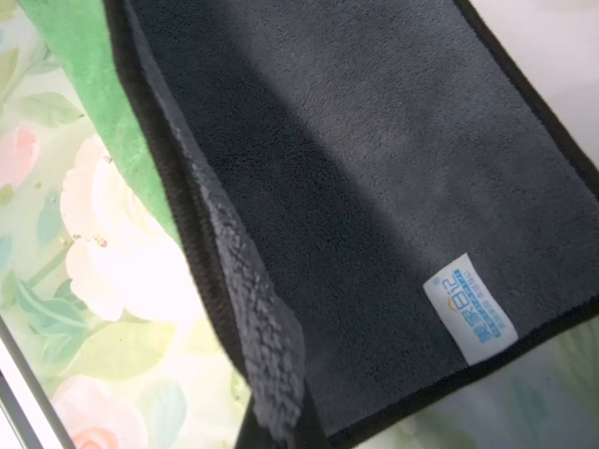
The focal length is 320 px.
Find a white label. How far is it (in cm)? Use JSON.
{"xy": [468, 309], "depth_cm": 15.4}
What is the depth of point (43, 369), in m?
0.179
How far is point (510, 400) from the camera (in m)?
0.147
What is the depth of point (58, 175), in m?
0.197
